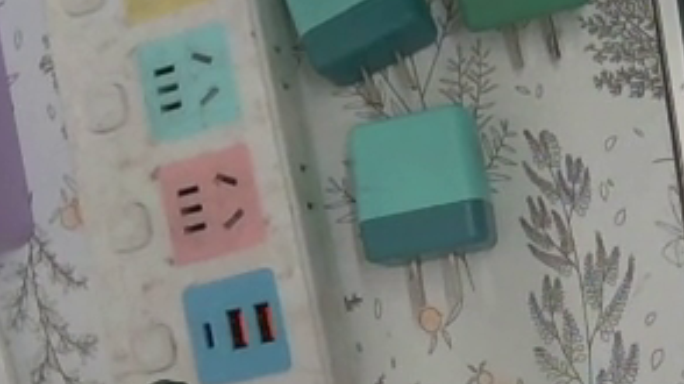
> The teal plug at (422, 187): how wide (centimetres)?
4.2
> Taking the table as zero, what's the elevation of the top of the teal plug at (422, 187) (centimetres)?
2.7
